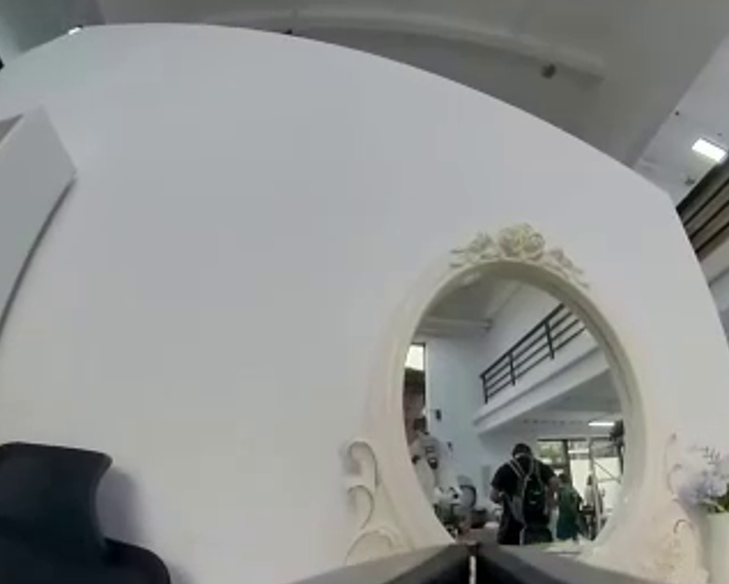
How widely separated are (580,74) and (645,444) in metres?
4.741

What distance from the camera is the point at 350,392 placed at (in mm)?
593

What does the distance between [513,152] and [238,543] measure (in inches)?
44.92

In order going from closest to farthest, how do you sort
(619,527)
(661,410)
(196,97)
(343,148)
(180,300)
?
1. (619,527)
2. (661,410)
3. (180,300)
4. (343,148)
5. (196,97)

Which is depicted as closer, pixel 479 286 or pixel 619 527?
pixel 619 527

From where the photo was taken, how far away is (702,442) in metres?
0.446

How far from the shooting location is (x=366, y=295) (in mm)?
695

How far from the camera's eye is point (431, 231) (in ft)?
2.566

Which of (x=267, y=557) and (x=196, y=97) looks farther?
(x=196, y=97)

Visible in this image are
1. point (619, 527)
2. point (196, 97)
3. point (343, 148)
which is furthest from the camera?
point (196, 97)

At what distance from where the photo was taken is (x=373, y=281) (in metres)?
0.712

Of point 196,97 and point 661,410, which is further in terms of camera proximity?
point 196,97

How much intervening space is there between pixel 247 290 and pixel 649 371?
2.728 feet

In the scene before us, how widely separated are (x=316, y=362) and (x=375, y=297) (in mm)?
170

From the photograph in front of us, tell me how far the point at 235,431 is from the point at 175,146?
83.5 centimetres

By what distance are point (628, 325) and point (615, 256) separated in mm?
246

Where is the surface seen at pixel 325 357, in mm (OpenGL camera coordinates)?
(-72, -115, -630)

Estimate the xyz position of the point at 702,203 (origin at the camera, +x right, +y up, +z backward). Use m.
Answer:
(3.009, 1.052, -2.317)

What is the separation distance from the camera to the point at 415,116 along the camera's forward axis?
103.9cm

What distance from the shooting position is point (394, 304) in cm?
68.2

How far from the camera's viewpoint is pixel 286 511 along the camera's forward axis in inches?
19.30

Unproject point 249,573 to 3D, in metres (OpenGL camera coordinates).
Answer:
(-0.209, -0.419, -0.439)

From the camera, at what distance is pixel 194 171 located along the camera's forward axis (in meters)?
0.921
